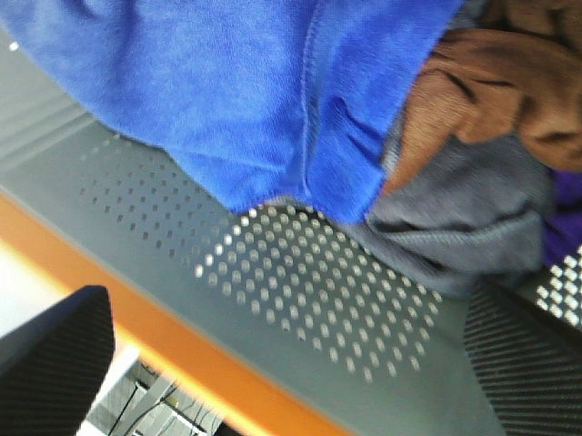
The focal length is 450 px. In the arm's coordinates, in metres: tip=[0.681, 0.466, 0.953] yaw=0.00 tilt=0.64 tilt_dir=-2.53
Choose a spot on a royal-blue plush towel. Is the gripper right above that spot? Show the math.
Royal-blue plush towel: pixel (245, 81)
Where the gripper would land: (456, 82)
Gap right in the image ≈ -0.112 m
Gap up in the image ≈ -0.018 m
Image right, in the arm's axes = (cos(yaw), sin(yaw)) = (cos(0.00), sin(0.00)) = (1.000, 0.000)
Image up, in the arm's axes = (-sin(yaw), cos(yaw)) = (0.000, 1.000)
Move = gap right * image right + gap up * image up = -0.112 * (1.000, 0.000) + (-0.018) * (0.000, 1.000) = (-0.112, -0.018) m
Goal = tip + move = (0.681, 0.466) + (-0.112, -0.018) = (0.569, 0.448) m
Length of the move = sqrt((-0.112)^2 + (-0.018)^2) = 0.113 m
Lined up (within 0.02 m)? 0.113 >= 0.02, so no
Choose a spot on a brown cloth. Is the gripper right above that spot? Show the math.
Brown cloth: pixel (491, 81)
Where the gripper would land: (456, 82)
Gap right in the image ≈ 0.015 m
Gap up in the image ≈ 0.002 m
Image right, in the arm's axes = (cos(yaw), sin(yaw)) = (cos(0.00), sin(0.00)) = (1.000, 0.000)
Image up, in the arm's axes = (-sin(yaw), cos(yaw)) = (0.000, 1.000)
Move = gap right * image right + gap up * image up = 0.015 * (1.000, 0.000) + 0.002 * (0.000, 1.000) = (0.015, 0.002) m
Goal = tip + move = (0.681, 0.466) + (0.015, 0.002) = (0.696, 0.468) m
Length of the move = sqrt(0.015^2 + 0.002^2) = 0.015 m
Lined up (within 0.02 m)? 0.015 < 0.02, so yes
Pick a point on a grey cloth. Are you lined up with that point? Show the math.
Grey cloth: pixel (472, 218)
Where the gripper would land: (456, 82)
Gap right in the image ≈ 0.031 m
Gap up in the image ≈ -0.059 m
Image right, in the arm's axes = (cos(yaw), sin(yaw)) = (cos(0.00), sin(0.00)) = (1.000, 0.000)
Image up, in the arm's axes = (-sin(yaw), cos(yaw)) = (0.000, 1.000)
Move = gap right * image right + gap up * image up = 0.031 * (1.000, 0.000) + (-0.059) * (0.000, 1.000) = (0.031, -0.059) m
Goal = tip + move = (0.681, 0.466) + (0.031, -0.059) = (0.712, 0.407) m
Length of the move = sqrt(0.031^2 + (-0.059)^2) = 0.067 m
Lined up (within 0.02 m)? 0.067 >= 0.02, so no
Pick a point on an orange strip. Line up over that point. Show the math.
Orange strip: pixel (182, 350)
Where the gripper would land: (456, 82)
Gap right in the image ≈ -0.075 m
Gap up in the image ≈ -0.115 m
Image right, in the arm's axes = (cos(yaw), sin(yaw)) = (cos(0.00), sin(0.00)) = (1.000, 0.000)
Image up, in the arm's axes = (-sin(yaw), cos(yaw)) = (0.000, 1.000)
Move = gap right * image right + gap up * image up = -0.075 * (1.000, 0.000) + (-0.115) * (0.000, 1.000) = (-0.075, -0.115) m
Goal = tip + move = (0.681, 0.466) + (-0.075, -0.115) = (0.606, 0.351) m
Length of the move = sqrt((-0.075)^2 + (-0.115)^2) = 0.137 m
Already lined up (within 0.02 m)? 0.137 >= 0.02, so no
